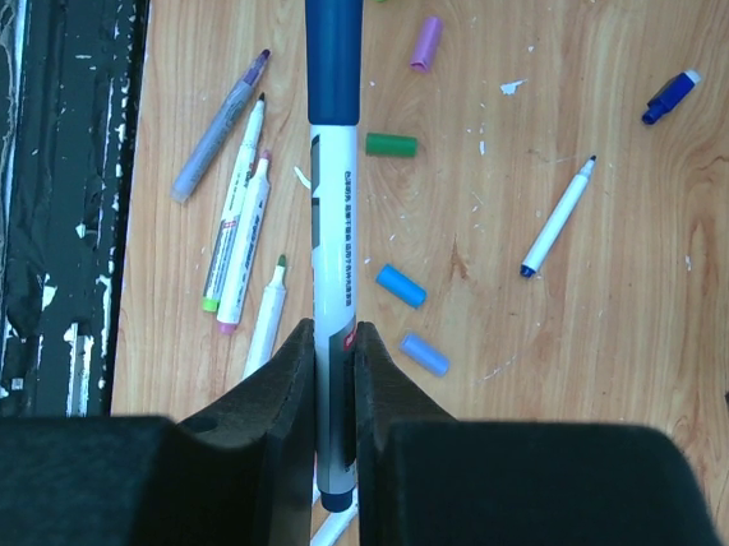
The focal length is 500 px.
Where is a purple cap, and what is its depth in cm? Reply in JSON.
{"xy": [421, 60], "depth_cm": 29.6}
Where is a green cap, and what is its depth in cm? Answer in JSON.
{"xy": [379, 143], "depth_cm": 29.6}
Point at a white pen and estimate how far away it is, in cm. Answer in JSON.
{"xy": [556, 223], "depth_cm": 30.4}
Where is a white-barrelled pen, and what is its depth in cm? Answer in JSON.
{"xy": [259, 334], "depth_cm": 29.5}
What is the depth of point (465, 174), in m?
0.309
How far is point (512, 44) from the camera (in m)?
0.310
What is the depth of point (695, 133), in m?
0.316
